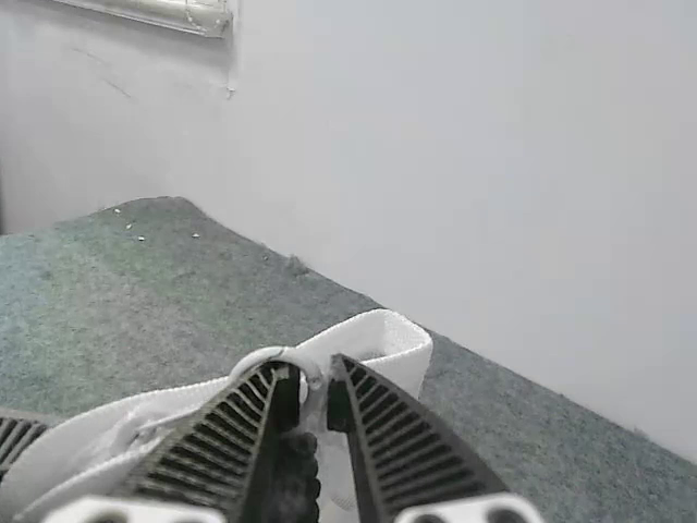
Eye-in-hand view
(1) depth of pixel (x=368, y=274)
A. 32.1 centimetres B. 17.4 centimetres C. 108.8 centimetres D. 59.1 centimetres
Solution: D
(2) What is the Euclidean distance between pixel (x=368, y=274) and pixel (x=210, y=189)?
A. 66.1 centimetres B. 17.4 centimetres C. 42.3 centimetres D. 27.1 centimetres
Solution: D
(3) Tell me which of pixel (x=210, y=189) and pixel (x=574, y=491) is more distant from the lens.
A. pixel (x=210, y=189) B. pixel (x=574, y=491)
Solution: A
